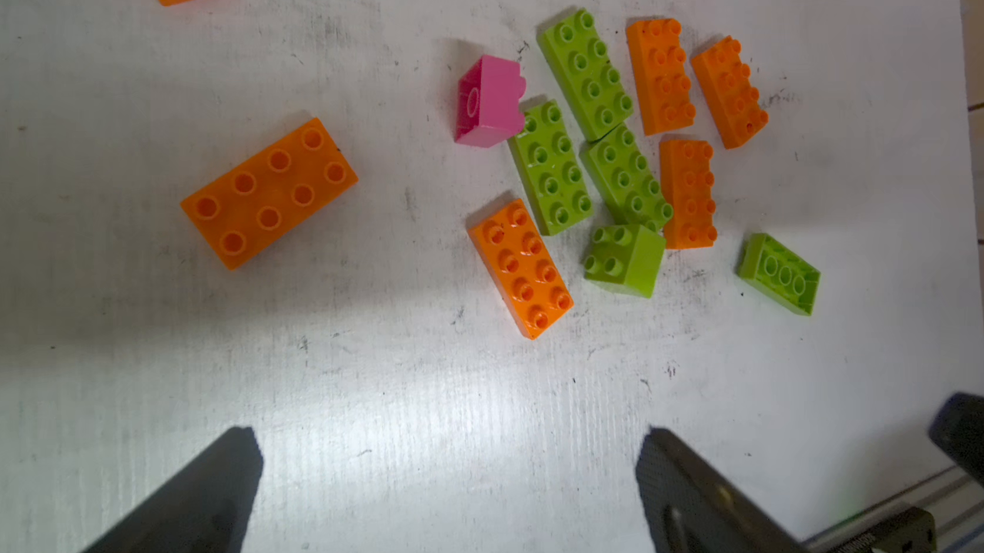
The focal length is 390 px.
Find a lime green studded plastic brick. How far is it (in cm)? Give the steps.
Pixel: (575, 49)
Edges: (561, 21), (614, 127)
Span in pixels = √((614 - 561)² + (127 - 21)²) = 119 px
Real span ≈ 6.1 cm
Depth = focal length × real span / span in pixels = 390 × 6.1 / 119 = 20.0 cm
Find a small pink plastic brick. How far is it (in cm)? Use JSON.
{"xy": [492, 86], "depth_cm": 17.6}
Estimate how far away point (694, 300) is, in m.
0.254
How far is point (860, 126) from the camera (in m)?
0.320
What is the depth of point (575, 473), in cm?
22.0
